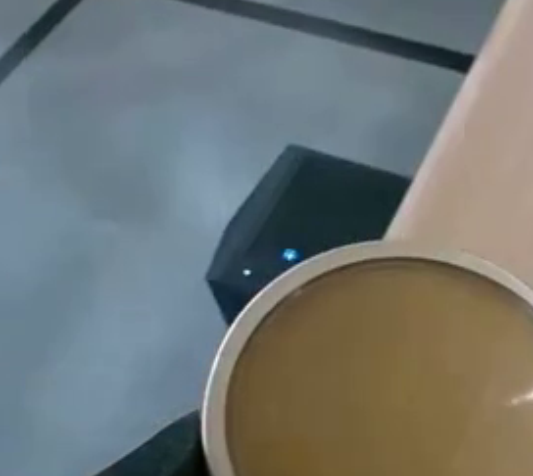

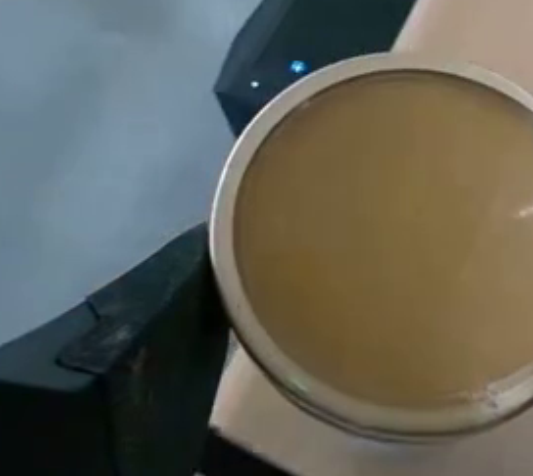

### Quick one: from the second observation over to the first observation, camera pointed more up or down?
up

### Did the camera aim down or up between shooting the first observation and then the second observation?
down

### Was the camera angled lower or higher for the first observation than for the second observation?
higher

